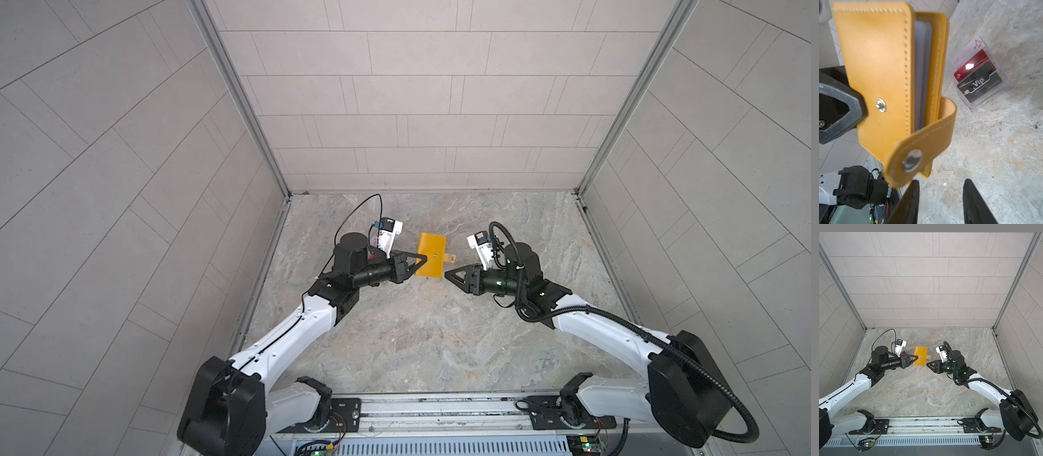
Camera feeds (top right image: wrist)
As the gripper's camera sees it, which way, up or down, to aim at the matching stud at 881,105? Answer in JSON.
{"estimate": "up"}
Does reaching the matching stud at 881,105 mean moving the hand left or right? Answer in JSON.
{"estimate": "left"}
